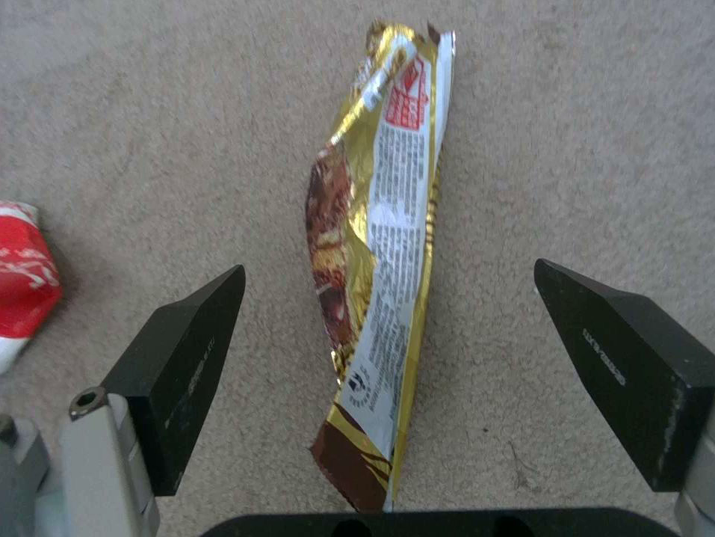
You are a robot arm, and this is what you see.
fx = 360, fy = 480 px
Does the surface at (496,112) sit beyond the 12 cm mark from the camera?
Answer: yes
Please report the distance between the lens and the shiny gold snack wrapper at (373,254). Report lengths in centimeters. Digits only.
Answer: 19.0
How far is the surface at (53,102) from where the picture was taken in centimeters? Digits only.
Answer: 27.6
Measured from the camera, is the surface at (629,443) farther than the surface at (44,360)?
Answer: no
